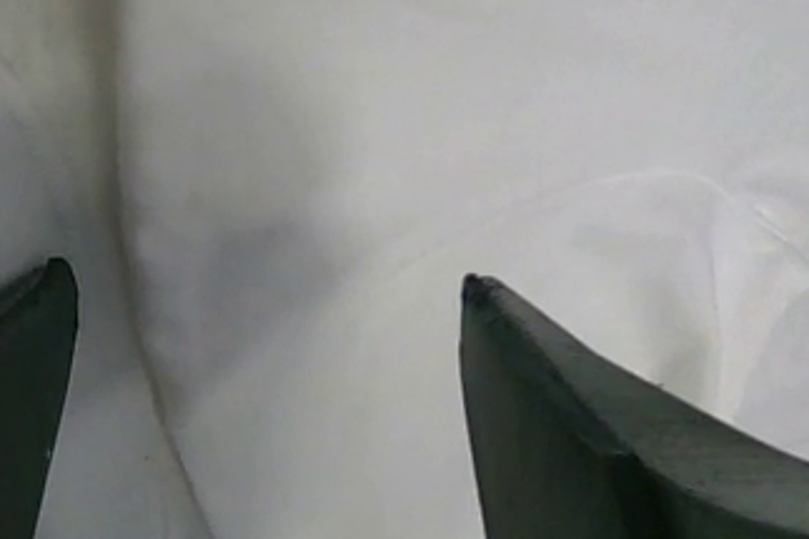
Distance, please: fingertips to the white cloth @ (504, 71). Close to 3.6 inches.
